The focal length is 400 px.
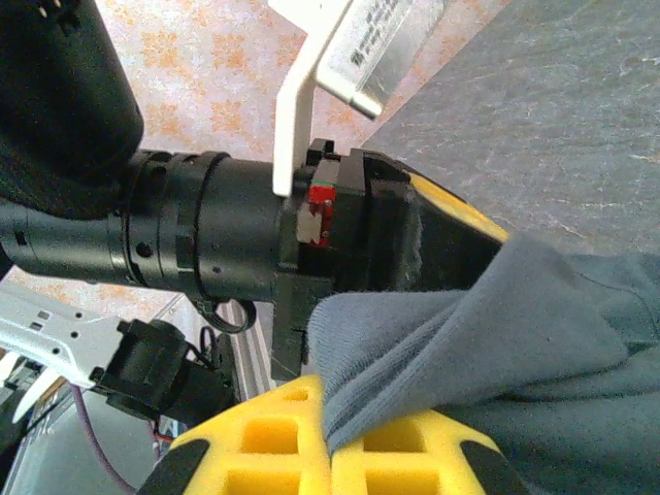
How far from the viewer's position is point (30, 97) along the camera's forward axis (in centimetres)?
9.5

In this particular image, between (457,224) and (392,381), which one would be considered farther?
(457,224)

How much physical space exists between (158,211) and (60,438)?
78.5 centimetres

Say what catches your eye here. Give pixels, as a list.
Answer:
- shirt (536, 341)

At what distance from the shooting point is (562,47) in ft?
1.500

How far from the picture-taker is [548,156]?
14.91 inches

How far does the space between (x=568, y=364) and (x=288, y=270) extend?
7.9cm

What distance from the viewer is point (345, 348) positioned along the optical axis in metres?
0.076

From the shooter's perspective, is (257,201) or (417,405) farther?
(257,201)

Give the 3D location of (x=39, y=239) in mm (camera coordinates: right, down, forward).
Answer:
(-103, -2, 139)

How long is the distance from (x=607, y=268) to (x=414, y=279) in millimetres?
209

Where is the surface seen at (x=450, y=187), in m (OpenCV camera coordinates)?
(0.127, -0.062, 0.440)

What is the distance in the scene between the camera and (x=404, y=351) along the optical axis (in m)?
0.075

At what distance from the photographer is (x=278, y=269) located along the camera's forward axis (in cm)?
11.9

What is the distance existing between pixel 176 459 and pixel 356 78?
0.105 m

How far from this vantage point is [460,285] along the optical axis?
14.1cm

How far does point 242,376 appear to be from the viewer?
1.581ft

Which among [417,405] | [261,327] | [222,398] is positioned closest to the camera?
[417,405]
